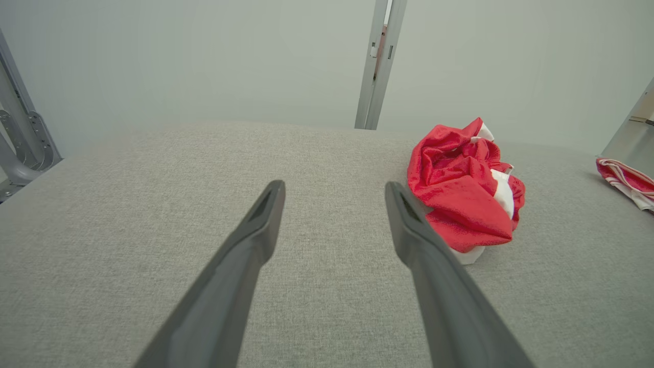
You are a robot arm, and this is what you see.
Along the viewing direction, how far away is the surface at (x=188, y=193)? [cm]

27.4 cm

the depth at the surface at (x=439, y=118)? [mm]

830 mm

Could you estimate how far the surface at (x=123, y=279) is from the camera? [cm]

19.0 cm

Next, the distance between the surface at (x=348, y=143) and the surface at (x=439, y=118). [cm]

55.8 cm

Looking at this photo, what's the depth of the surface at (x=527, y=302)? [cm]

21.0 cm

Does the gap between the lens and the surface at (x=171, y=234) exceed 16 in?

No

